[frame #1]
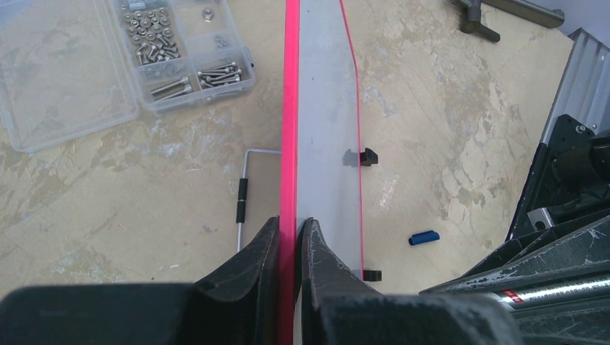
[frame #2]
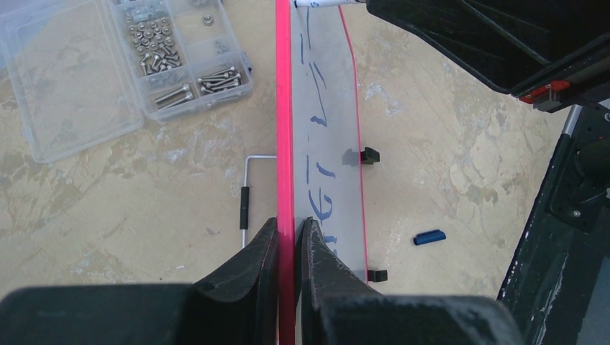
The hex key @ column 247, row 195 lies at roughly 38.6 cm from the camera.
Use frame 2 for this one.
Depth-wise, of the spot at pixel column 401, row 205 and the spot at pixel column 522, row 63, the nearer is the spot at pixel column 522, row 63.
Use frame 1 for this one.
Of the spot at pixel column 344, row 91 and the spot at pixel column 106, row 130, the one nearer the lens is the spot at pixel column 344, row 91.
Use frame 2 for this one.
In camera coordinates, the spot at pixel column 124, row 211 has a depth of 37.1 cm.
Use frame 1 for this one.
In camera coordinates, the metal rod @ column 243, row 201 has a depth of 37.5 cm.
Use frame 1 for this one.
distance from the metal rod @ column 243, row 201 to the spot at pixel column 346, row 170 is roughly 16.2 cm
